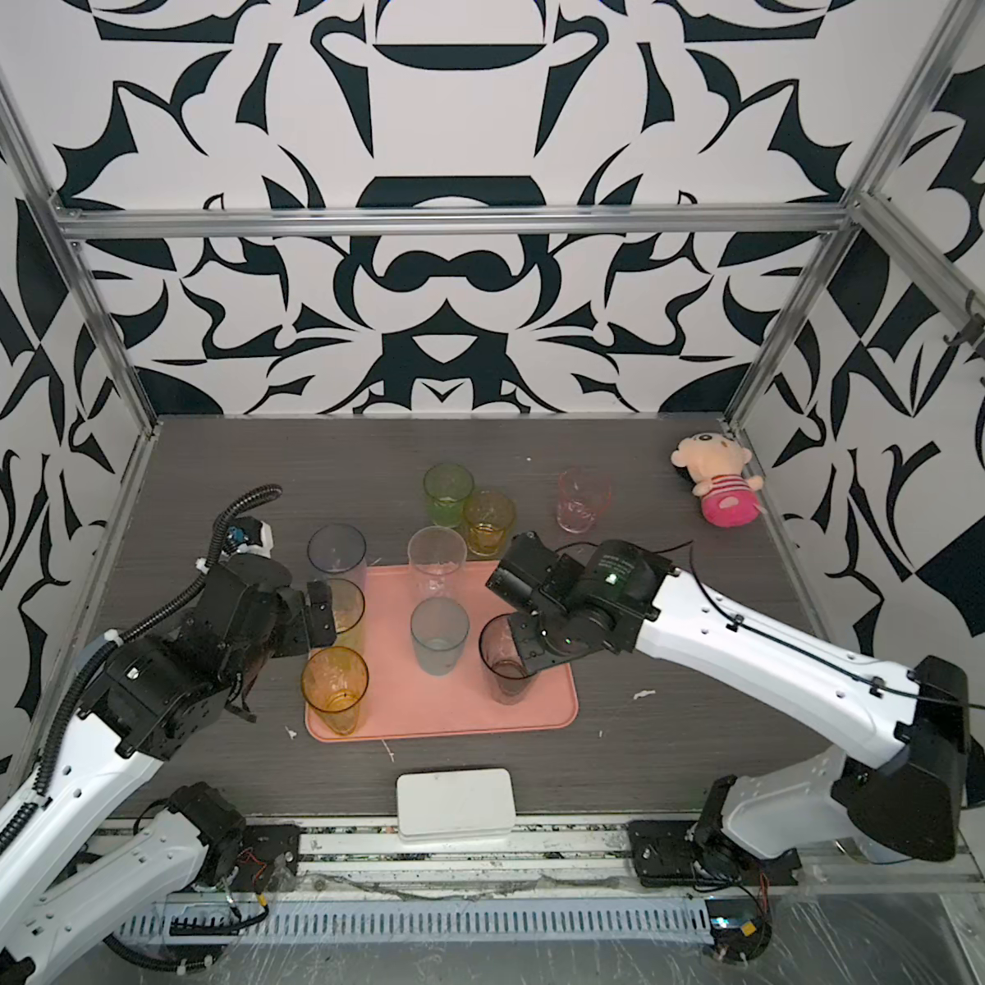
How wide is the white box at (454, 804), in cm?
7.7
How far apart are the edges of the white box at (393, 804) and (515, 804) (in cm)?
14.7
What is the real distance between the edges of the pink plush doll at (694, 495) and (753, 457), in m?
0.139
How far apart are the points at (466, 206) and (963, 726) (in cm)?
85.5
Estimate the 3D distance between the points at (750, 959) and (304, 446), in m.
1.017
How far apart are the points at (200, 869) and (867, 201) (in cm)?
121.8
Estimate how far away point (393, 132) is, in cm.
87.5
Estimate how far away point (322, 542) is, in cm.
88.8
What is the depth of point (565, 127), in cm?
85.7
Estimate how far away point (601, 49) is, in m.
0.800
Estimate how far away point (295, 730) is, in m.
0.852
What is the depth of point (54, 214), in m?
0.930
